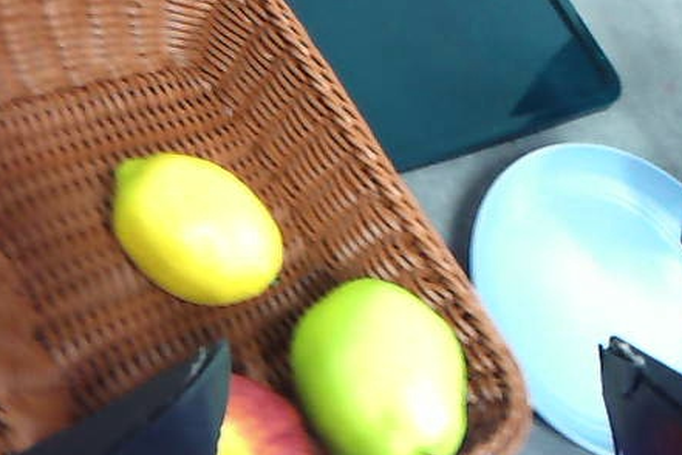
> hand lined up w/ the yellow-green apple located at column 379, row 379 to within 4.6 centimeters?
No
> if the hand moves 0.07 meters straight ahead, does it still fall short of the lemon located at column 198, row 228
Yes
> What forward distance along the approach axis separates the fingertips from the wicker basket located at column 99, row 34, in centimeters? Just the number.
24.7
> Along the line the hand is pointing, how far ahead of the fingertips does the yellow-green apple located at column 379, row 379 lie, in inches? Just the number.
4.6
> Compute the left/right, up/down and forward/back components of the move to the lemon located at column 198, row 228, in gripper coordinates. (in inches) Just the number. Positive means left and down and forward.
[+3.6, +1.3, +6.1]
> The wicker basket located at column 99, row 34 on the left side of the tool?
Yes
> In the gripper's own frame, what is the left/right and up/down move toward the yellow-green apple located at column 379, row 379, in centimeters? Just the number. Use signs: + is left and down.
[+1.5, +8.0]
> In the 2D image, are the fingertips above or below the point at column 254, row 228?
Below
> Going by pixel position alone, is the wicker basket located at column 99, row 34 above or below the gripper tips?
Above
